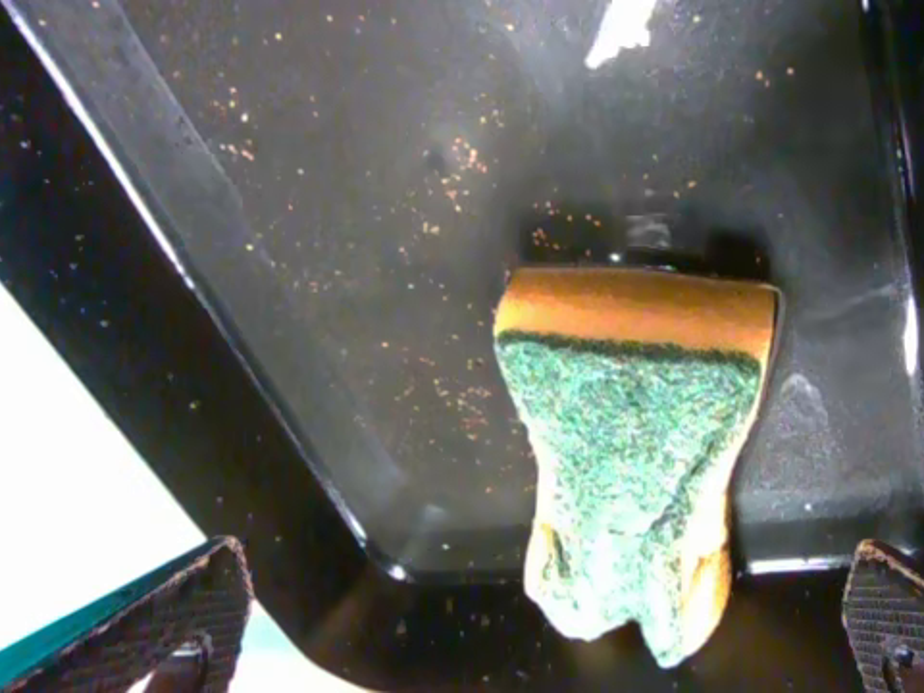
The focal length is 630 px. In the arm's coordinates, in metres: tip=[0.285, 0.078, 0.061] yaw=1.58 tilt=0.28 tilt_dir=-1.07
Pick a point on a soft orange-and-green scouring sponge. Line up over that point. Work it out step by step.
Soft orange-and-green scouring sponge: pixel (630, 345)
Going straight down, the gripper lands at: (593, 413)
Offset right in the image ≈ 0.006 m
Offset up in the image ≈ 0.015 m
Image right, in the arm's axes = (cos(yaw), sin(yaw)) = (cos(1.58), sin(1.58)) = (-0.009, 1.000)
Image up, in the arm's axes = (-sin(yaw), cos(yaw)) = (-1.000, -0.009)
Move = offset right * image right + offset up * image up = 0.006 * (-0.009, 1.000) + 0.015 * (-1.000, -0.009) = (-0.015, 0.006) m
New position = tip + move = (0.285, 0.078) + (-0.015, 0.006) = (0.270, 0.084) m
Distance to move = sqrt((-0.015)^2 + 0.006^2) = 0.016 m
Lined up before the move (within 0.02 m)? 0.016 < 0.02, so yes
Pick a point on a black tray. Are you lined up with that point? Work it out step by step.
Black tray: pixel (270, 328)
Going straight down, the gripper lands at: (593, 413)
Offset right in the image ≈ -0.097 m
Offset up in the image ≈ -0.010 m, ignoring height (the point only appears above the landing spot because of the viewpoint)
Image right, in the arm's axes = (cos(yaw), sin(yaw)) = (cos(1.58), sin(1.58)) = (-0.009, 1.000)
Image up, in the arm's axes = (-sin(yaw), cos(yaw)) = (-1.000, -0.009)
Move = offset right * image right + offset up * image up = -0.097 * (-0.009, 1.000) + (-0.010) * (-1.000, -0.009) = (0.011, -0.097) m
New position = tip + move = (0.285, 0.078) + (0.011, -0.097) = (0.296, -0.019) m
Distance to move = sqrt(0.011^2 + (-0.097)^2) = 0.098 m
Lined up (within 0.02 m)? 0.098 >= 0.02, so no
